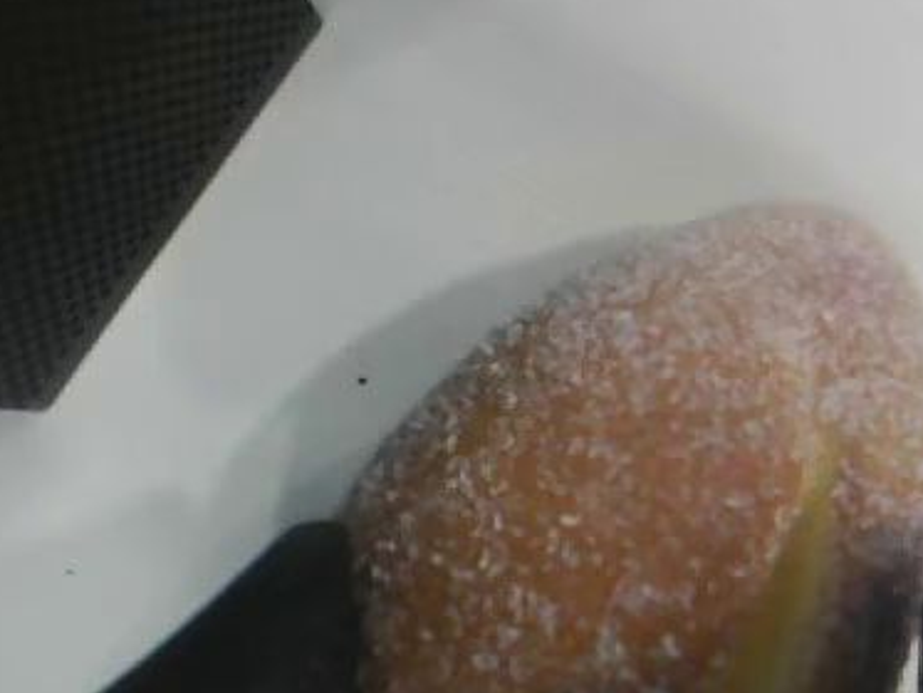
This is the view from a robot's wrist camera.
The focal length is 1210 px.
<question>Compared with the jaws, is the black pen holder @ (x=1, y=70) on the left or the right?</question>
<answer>left</answer>
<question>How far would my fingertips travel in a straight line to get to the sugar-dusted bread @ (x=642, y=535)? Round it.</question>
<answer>around 0.02 m</answer>
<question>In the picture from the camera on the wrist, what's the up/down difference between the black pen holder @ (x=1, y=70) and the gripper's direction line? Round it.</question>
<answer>up 0.05 m</answer>
